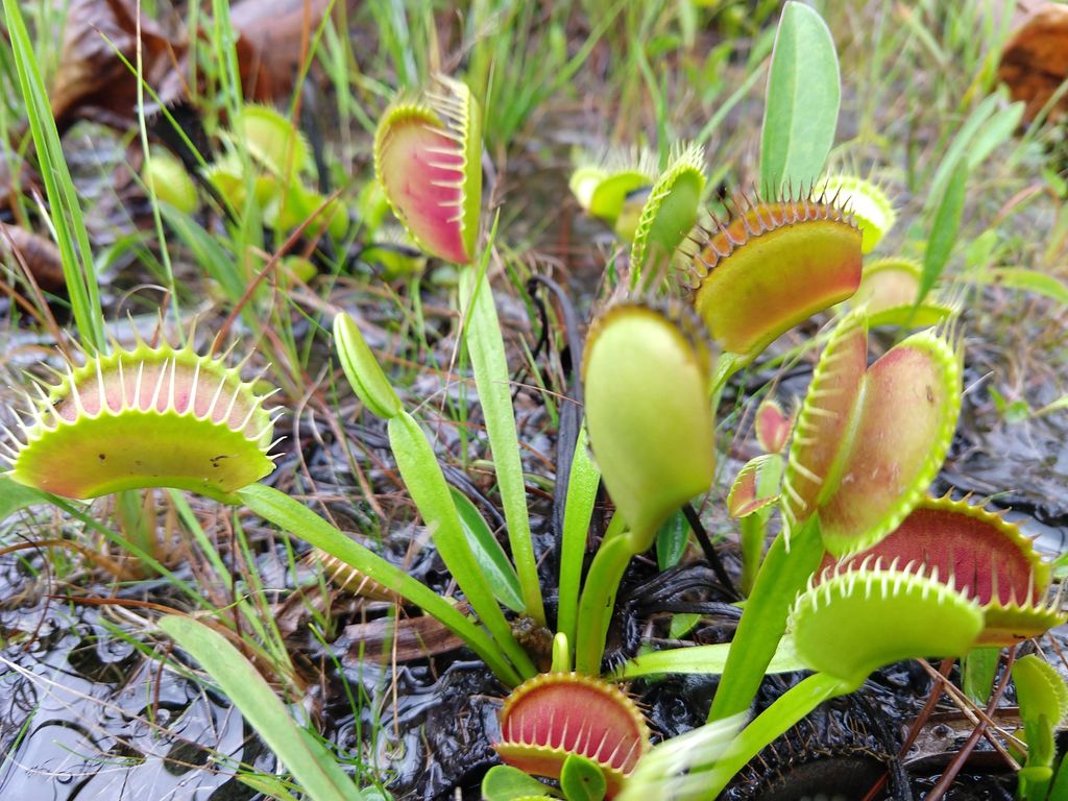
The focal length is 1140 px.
distance from camera to the venus flytrap near (452,235)?
A. 0.097 m
B. 0.159 m
C. 0.060 m

B.

distance from camera to the dry brown leaf near (399,638)?
A. 0.311 m
B. 0.153 m
C. 0.075 m

B.

distance from camera to the point at (852,408)?
A. 0.075 m
B. 0.116 m

B.

distance from camera to the point at (321,456)?
A. 0.116 m
B. 0.313 m
C. 0.190 m

C.

distance from camera to the point at (1063,440)?
A. 0.023 m
B. 0.096 m
C. 0.047 m
D. 0.197 m

D.

distance from camera to the point at (704,278)?
A. 0.255 m
B. 0.131 m
C. 0.067 m

B.

